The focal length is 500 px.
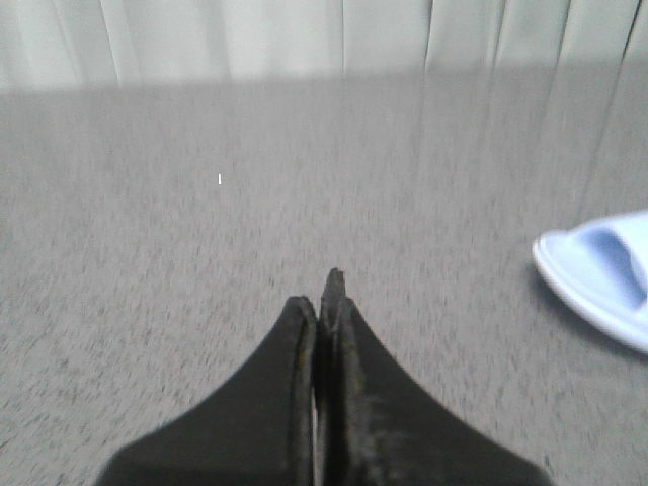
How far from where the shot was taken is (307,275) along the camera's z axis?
1.190 ft

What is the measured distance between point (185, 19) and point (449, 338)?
561 mm

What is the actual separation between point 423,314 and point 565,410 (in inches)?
3.77

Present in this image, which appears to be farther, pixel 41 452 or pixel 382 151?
pixel 382 151

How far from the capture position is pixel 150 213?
44.2 cm

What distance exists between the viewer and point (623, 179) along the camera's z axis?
18.14 inches

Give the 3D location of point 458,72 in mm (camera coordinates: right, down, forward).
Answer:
(192, -213, 719)

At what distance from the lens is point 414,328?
0.316 meters

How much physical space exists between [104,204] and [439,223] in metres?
0.302

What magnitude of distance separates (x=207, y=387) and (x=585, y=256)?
25.6 centimetres

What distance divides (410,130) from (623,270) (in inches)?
11.63

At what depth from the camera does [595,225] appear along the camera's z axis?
13.17 inches

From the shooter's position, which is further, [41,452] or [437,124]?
[437,124]

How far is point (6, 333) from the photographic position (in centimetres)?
32.6

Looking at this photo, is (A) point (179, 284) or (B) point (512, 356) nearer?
(B) point (512, 356)

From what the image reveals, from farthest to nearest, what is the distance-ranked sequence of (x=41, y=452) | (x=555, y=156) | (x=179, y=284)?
(x=555, y=156) → (x=179, y=284) → (x=41, y=452)

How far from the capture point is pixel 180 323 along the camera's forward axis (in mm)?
327

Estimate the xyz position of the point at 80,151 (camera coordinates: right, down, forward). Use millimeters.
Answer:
(-270, -76, 552)

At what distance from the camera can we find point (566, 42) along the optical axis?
2.359 ft

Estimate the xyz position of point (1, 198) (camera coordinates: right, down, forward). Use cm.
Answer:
(-30.5, -2.0, 47.2)

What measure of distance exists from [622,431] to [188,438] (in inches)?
10.54

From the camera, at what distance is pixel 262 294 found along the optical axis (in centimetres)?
34.8

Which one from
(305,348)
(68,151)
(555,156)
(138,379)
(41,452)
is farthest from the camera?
(68,151)
